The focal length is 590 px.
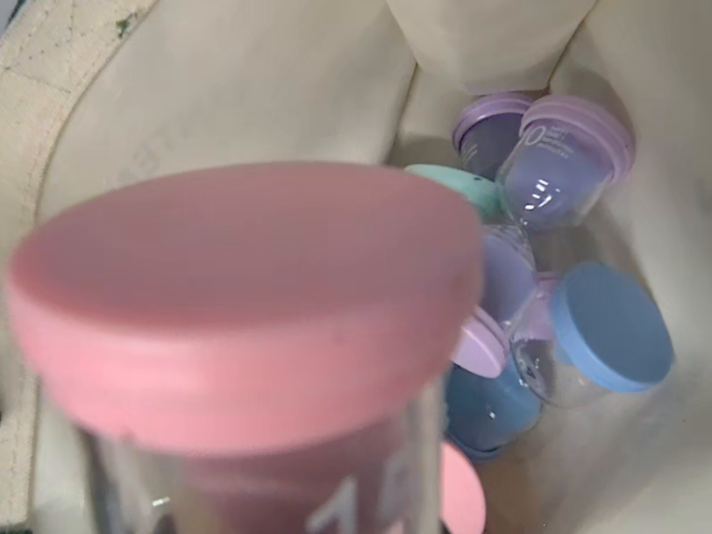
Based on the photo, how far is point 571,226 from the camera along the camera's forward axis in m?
0.265

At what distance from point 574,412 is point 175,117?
200 millimetres

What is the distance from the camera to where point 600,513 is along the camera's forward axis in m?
0.209

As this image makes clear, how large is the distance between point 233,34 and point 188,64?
18 mm

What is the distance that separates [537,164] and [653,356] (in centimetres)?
7.7

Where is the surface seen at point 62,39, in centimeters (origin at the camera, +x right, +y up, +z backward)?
(-8.2, 5.9, -14.9)

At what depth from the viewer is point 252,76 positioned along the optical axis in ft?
0.675

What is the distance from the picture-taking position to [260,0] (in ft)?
0.602

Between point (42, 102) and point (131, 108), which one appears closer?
point (42, 102)

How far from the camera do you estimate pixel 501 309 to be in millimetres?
240

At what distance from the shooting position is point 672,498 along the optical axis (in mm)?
186

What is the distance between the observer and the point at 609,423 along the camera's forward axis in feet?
0.850

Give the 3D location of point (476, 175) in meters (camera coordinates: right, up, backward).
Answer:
(0.052, 0.040, -0.275)

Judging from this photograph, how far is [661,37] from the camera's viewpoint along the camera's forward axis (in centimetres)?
16.5

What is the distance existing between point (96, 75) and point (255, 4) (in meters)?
0.056

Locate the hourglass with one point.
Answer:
[242,297]
